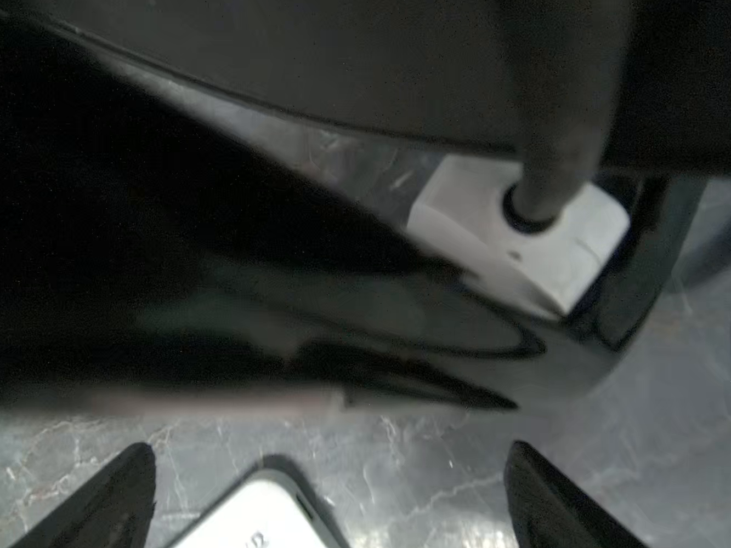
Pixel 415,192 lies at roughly 5 inches from the camera.
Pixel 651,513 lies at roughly 5 inches from the camera.
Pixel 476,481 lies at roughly 5 inches from the camera.
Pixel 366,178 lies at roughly 5 inches from the camera.
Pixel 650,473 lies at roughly 5 inches from the camera.
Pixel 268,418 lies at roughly 5 inches from the camera.
